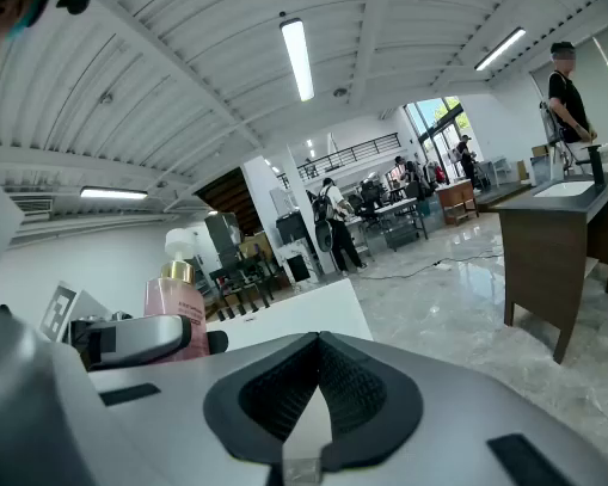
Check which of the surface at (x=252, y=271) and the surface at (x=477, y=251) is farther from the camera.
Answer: surface at (x=252, y=271)
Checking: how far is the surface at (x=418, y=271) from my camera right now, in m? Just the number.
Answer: 1.90
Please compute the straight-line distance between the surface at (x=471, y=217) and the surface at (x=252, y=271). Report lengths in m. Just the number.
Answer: 4.65
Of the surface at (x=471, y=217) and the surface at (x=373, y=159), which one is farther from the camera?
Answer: surface at (x=373, y=159)
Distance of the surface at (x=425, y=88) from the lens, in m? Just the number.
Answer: 2.57
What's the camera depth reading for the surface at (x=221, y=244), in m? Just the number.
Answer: 3.94
